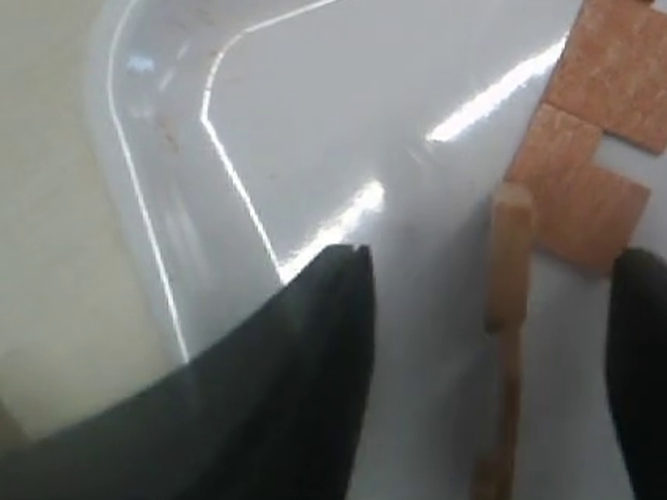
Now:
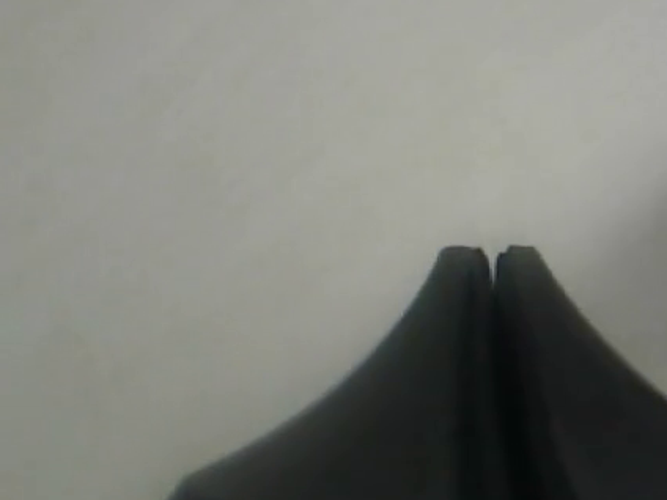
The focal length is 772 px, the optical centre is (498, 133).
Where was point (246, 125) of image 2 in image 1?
out of view
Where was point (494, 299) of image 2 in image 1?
on the gripper
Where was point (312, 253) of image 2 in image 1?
out of view
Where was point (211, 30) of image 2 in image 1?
out of view
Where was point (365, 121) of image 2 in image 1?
out of view
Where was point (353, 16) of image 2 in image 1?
out of view
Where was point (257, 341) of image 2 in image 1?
out of view
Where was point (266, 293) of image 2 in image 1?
out of view
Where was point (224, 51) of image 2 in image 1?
out of view
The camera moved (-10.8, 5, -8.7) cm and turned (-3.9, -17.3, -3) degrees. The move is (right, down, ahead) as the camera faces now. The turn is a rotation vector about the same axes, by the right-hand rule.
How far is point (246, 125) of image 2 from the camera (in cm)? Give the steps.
In image 1: out of view, so can't triangulate
Estimated depth ≈ 30.3 cm
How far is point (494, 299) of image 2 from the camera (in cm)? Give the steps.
In image 1: it moves with the camera, so can't triangulate
Estimated depth ≈ 10.1 cm
